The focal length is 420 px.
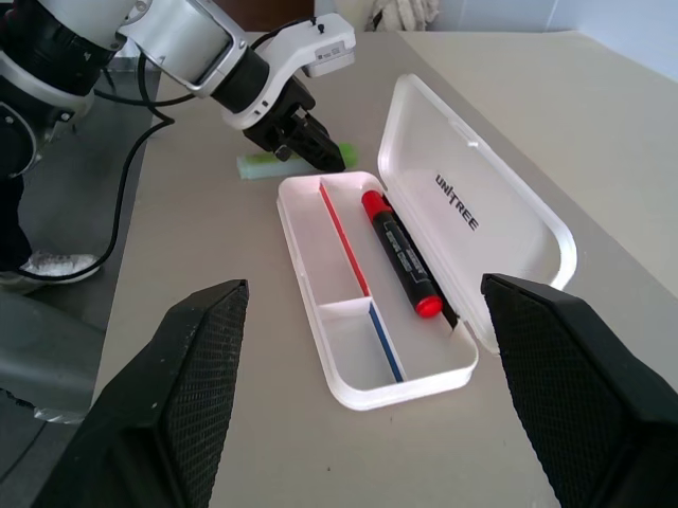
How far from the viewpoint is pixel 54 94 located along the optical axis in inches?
10.58

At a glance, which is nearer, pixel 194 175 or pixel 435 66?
pixel 194 175

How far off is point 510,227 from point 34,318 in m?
0.425

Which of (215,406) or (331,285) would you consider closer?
(215,406)

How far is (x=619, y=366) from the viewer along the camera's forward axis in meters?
0.062

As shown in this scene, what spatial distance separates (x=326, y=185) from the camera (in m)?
0.356

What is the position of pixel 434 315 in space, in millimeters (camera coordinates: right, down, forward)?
(67, 41, 277)

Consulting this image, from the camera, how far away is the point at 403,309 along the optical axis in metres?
0.281

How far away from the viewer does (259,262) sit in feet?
1.002

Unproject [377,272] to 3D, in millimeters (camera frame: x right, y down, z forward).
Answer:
(32, 14, 305)

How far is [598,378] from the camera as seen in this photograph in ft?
0.204

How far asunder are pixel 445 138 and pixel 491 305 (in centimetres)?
18.9

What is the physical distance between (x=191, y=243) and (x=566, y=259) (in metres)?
0.248

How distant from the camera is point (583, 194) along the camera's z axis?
1.305ft

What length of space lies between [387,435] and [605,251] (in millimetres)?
252

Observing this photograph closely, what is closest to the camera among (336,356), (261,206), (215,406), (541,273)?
(215,406)

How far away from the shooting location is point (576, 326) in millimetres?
70

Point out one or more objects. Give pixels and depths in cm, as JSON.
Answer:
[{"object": "highlighter", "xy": [259, 165], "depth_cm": 37.6}]
